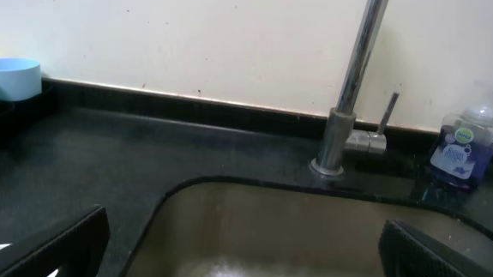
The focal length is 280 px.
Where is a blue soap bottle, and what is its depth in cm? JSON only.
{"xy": [471, 139], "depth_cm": 34.3}
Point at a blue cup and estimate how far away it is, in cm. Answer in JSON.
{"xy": [15, 72], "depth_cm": 39.0}
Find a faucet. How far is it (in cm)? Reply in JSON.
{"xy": [343, 138], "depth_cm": 33.6}
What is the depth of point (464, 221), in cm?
31.3
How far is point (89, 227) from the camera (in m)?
0.085
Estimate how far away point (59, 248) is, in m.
0.072
